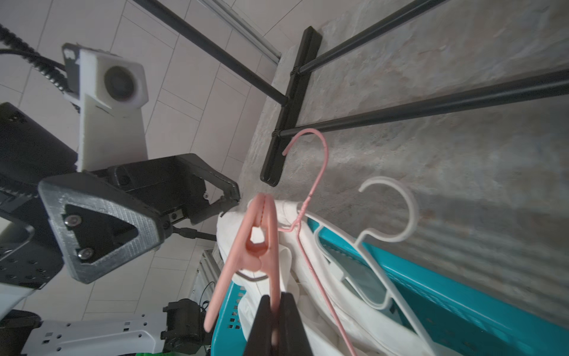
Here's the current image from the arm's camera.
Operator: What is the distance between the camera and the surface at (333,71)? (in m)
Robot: 0.445 metres.
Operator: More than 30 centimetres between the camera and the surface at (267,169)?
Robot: yes
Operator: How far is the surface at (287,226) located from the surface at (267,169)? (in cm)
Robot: The distance is about 26.0 centimetres.
